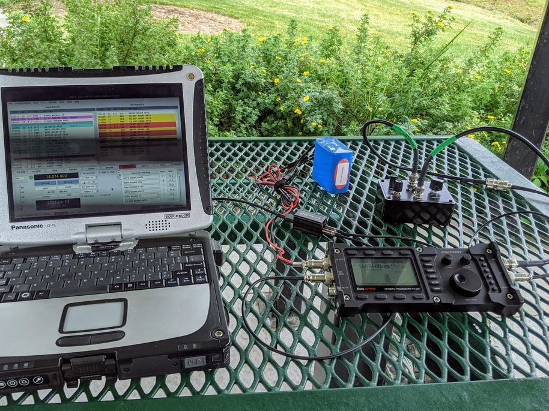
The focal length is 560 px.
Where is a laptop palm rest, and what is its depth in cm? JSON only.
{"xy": [48, 321], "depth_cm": 55.2}
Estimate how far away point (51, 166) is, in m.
0.640
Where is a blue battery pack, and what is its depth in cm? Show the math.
Location: (332, 165)
Edge pixels: (328, 137), (336, 193)
Apparent size = √((336 - 328)² + (193 - 137)²) = 57 px
True size ≈ 8.1 cm
Depth = focal length · true size / apparent size = 560 · 8.1 / 57 = 79.6 cm
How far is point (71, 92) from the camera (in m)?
0.636
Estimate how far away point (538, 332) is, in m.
0.601
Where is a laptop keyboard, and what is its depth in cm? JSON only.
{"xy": [96, 273], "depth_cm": 61.2}
